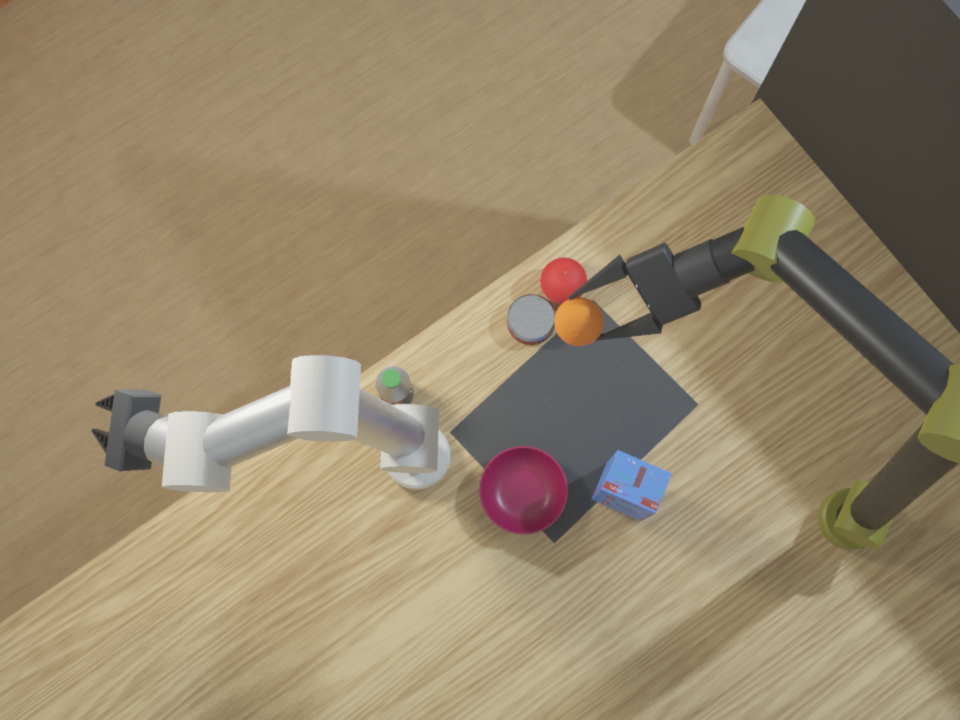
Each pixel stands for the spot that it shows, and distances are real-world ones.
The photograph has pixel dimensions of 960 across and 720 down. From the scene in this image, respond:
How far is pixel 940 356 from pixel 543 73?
1.93 m

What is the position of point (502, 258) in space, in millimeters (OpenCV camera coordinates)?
(58, -262, 2776)

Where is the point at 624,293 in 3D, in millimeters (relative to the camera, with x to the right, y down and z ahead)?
(254, -117, 1886)

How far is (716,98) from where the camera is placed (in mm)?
2580

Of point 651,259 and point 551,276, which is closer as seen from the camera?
point 651,259

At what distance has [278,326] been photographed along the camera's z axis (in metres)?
2.74

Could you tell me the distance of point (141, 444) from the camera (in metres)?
1.40

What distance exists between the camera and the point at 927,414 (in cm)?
114.2

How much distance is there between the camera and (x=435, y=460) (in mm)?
1614

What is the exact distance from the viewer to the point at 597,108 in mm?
2870

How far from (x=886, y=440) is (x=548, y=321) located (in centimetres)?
60.9

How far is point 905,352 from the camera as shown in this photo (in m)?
1.16

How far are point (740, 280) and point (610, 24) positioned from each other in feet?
4.25

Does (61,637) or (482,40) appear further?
(482,40)

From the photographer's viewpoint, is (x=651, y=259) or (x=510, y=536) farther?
(x=510, y=536)

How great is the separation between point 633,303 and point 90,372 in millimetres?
1507

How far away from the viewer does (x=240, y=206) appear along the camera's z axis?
9.219ft
